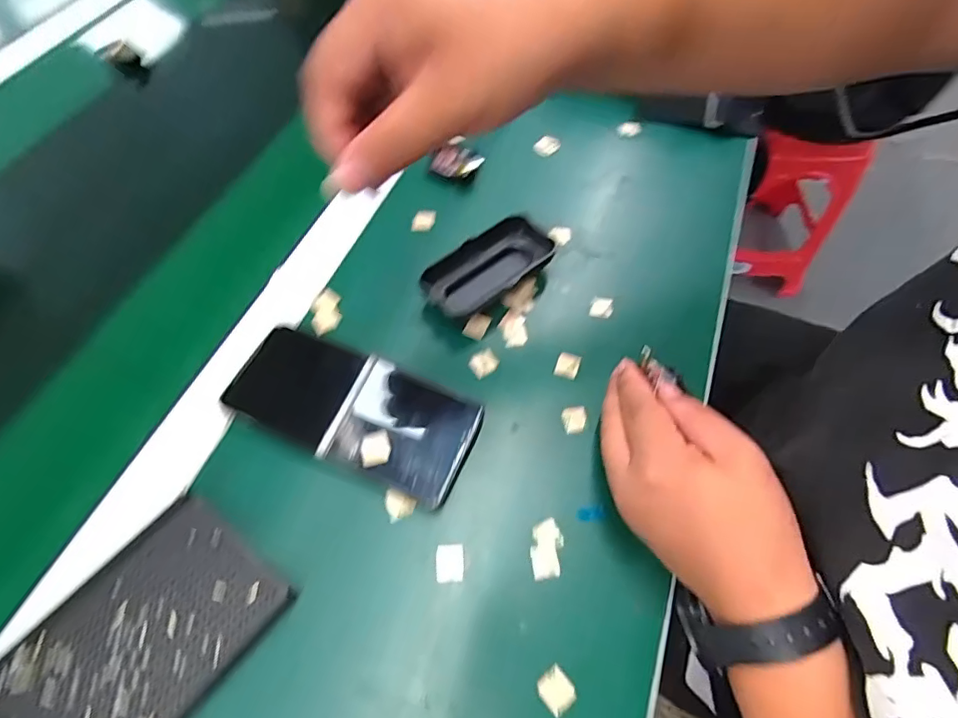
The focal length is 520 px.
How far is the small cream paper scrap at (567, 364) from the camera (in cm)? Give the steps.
Edges: (570, 353), (563, 377)
True span across the line of sight: about 1.9 cm
Span in pixels = sqrt((570 - 563)^2 + (377 - 353)^2) = 25 px
Depth = focal length * true span / span in pixels = 520 * 1.9 / 25 = 39.5 cm
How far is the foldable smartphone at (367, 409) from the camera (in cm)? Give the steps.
Edges: (248, 360), (463, 464)
True span across the line of sight: about 15.8 cm
Span in pixels = sqrt((463 - 248)^2 + (464 - 360)^2) = 239 px
Depth = focal length * true span / span in pixels = 520 * 15.8 / 239 = 34.4 cm
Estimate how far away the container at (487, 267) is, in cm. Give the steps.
Edges: (431, 306), (541, 229)
True span across the line of sight: about 10.5 cm
Span in pixels = sqrt((541 - 431)^2 + (306 - 229)^2) = 134 px
Depth = focal length * true span / span in pixels = 520 * 10.5 / 134 = 40.7 cm
